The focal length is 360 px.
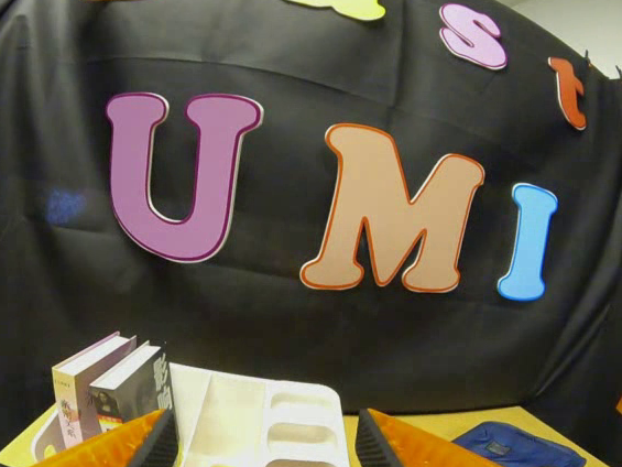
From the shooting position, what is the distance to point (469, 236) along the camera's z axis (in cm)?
62.9

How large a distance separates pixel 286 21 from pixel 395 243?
47.9cm

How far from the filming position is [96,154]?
0.482 metres

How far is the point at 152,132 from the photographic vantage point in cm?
49.2

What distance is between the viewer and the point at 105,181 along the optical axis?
0.489m

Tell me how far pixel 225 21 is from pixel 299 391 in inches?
26.45

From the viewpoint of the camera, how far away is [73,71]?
17.72 inches

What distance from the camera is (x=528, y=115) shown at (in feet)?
2.005

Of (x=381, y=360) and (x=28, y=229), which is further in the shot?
(x=381, y=360)

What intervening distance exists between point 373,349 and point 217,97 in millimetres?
561

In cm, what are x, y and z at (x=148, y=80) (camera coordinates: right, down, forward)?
(-25.6, -29.3, 48.5)

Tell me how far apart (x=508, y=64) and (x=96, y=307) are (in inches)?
38.62

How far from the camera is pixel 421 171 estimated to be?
577 mm

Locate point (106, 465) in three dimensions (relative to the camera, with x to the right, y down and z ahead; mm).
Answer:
(-63, 82, 73)

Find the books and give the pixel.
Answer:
[109, 381]

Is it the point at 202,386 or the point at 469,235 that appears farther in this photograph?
the point at 469,235

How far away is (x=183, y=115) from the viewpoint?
1.638 ft
